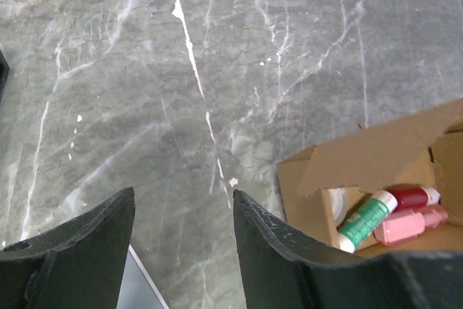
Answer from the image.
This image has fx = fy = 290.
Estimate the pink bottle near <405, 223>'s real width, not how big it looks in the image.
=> roughly 2.5 centimeters
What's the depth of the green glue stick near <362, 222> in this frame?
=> Approximately 23.2 centimeters.
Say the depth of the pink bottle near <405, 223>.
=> 24.8 centimeters from the camera.
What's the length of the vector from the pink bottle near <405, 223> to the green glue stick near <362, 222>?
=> The distance is about 5.1 centimeters.
